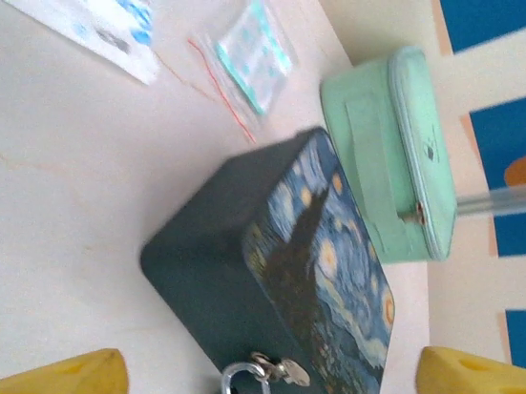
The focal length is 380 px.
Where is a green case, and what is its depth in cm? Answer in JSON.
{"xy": [380, 105], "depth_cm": 40.0}
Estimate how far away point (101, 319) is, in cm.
17.9
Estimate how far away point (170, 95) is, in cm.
23.6
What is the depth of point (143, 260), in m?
0.199
